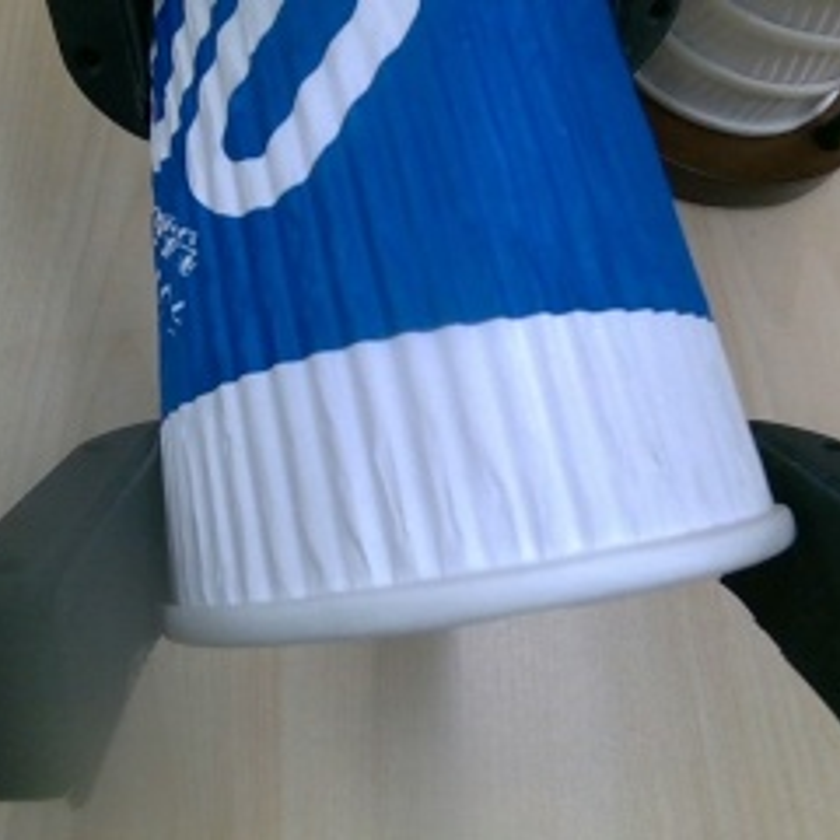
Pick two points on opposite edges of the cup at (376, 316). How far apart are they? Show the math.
Actual size ≈ 5.9 cm
Endpoints: (164, 323), (706, 307)
Apparent size = sqrt((706 - 164)^2 + (323 - 307)^2) = 542 px
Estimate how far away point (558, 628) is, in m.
0.170
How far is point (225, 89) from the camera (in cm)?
7.9
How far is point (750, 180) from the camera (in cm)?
19.9
